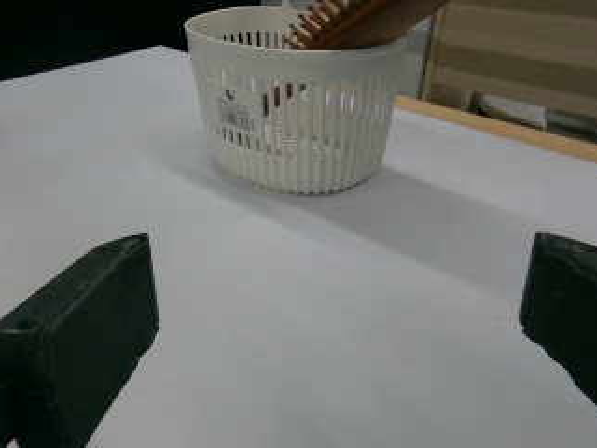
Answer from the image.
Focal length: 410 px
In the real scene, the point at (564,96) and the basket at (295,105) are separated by 1.311 m, point to point.
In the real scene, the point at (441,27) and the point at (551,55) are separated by 0.347 m, point to point.
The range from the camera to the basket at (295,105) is 0.246 m.
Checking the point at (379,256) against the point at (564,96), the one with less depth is the point at (379,256).
